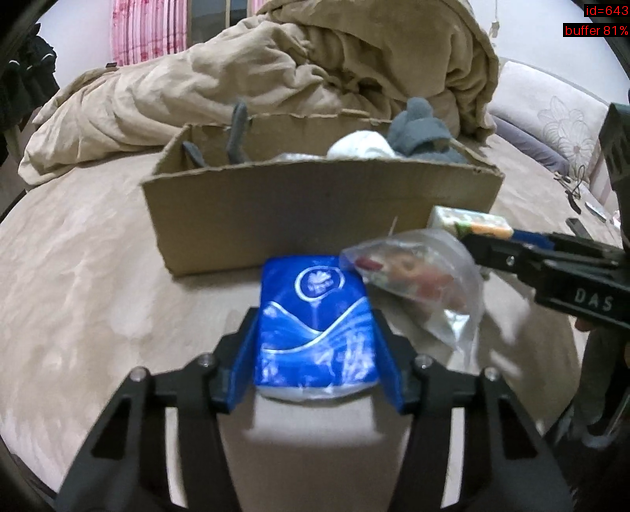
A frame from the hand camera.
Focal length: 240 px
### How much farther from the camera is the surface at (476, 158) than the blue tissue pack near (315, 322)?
The surface at (476, 158) is farther by 6.6 centimeters.

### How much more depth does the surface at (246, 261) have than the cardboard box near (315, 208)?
Just about 2.0 centimeters.

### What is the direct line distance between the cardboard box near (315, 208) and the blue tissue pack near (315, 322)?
roughly 5.5 centimeters

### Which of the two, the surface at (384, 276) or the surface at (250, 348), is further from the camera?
The surface at (384, 276) is the farther one.

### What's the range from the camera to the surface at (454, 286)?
I'd say 9.7 centimeters.

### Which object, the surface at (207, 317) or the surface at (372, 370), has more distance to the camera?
The surface at (207, 317) is further away.

